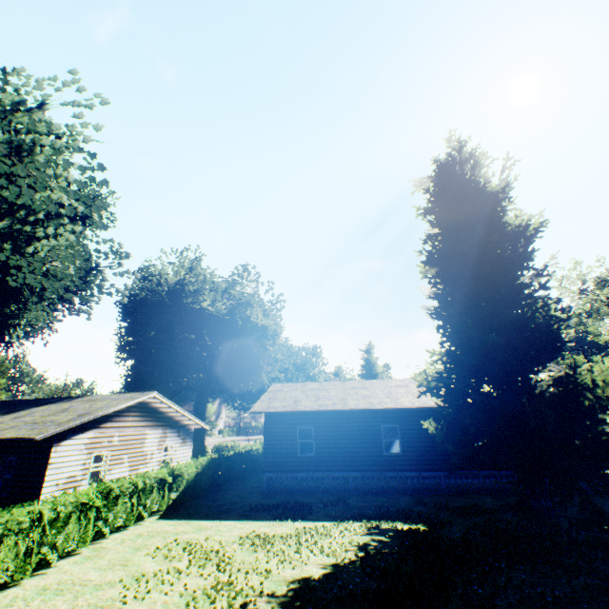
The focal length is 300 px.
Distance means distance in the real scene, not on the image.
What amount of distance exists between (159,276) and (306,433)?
2309 centimetres

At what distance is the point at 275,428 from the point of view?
1877 centimetres

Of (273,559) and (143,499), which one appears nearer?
(273,559)

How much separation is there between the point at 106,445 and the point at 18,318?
773 cm

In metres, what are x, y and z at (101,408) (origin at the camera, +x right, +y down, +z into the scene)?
(-10.79, 5.53, 16.17)

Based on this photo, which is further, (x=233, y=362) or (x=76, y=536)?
(x=233, y=362)

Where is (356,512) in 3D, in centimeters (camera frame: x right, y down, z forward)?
(235, 942, 1380)

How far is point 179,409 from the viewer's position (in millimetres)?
21016

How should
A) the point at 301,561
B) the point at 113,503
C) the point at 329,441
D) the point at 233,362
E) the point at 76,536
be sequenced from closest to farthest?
the point at 301,561 → the point at 76,536 → the point at 113,503 → the point at 329,441 → the point at 233,362

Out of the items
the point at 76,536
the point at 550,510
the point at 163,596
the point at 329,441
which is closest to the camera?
the point at 163,596

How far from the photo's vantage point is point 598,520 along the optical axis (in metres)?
11.0

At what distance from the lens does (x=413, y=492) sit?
55.0ft

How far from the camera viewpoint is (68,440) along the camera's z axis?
47.3ft

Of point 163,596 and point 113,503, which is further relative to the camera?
point 113,503

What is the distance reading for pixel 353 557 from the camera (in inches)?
369

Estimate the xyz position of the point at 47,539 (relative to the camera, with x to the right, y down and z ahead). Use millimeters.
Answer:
(-7746, 7059, 9164)

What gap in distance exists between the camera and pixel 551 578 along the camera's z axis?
25.9 feet

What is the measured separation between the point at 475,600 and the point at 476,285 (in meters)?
11.4

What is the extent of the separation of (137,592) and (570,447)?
54.9ft

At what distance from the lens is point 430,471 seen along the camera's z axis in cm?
1695

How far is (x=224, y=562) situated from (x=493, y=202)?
63.3ft

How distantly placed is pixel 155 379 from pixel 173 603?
33.7 meters

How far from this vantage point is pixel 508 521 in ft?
39.7
